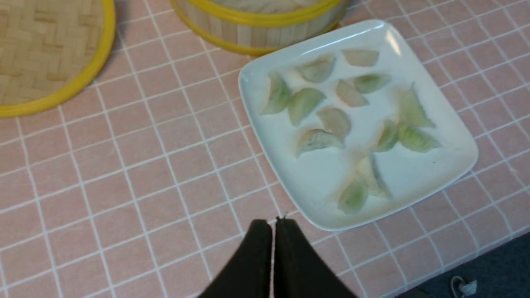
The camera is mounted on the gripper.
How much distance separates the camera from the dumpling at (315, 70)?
I'd estimate 46.0 cm.
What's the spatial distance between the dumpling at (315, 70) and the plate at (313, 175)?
approx 13.1 cm
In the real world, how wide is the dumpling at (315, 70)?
Something like 2.9 cm.
